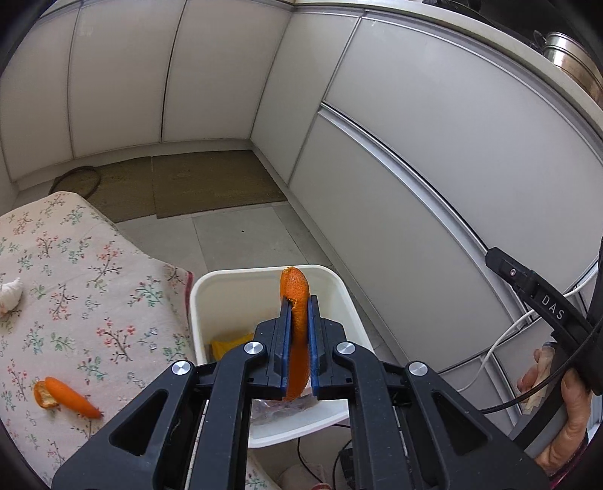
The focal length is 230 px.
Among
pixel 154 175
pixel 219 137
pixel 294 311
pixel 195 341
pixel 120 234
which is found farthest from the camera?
pixel 219 137

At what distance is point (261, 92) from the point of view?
2.644 ft

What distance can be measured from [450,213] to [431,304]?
0.196 meters

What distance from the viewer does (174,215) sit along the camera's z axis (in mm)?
656

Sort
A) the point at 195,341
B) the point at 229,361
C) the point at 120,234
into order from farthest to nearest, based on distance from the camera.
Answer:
the point at 120,234
the point at 195,341
the point at 229,361

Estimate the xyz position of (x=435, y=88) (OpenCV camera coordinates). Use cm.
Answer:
(26.0, -30.6, 31.5)

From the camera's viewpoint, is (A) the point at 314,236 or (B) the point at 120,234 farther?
(A) the point at 314,236

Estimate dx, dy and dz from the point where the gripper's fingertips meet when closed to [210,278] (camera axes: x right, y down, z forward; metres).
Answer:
(-0.117, 0.006, 0.153)

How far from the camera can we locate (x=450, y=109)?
0.308m

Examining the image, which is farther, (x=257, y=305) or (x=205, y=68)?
(x=205, y=68)

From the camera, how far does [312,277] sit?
361 millimetres

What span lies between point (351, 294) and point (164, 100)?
94.4 centimetres

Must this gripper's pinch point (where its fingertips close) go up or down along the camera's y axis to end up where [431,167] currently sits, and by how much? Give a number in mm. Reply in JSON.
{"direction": "up", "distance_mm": 186}

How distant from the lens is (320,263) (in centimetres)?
74.0

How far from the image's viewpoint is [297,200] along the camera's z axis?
2.703 feet

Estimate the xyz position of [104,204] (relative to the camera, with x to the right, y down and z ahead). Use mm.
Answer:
(-671, -143, 567)

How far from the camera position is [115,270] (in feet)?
0.779

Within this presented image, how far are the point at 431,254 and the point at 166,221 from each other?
719mm

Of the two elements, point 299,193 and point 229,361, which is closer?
point 229,361

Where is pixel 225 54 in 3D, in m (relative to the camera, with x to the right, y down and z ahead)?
(-0.278, -0.699, 0.594)

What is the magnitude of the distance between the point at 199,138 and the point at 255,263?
613 millimetres

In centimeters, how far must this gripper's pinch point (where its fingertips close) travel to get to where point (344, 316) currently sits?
22.7

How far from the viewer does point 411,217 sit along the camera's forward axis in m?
0.438

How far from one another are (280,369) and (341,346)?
0.074 ft

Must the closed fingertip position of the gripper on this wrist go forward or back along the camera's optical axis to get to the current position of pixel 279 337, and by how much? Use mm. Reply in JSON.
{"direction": "back", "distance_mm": 49}

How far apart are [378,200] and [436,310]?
27.4 cm

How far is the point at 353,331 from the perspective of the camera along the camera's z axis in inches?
12.51
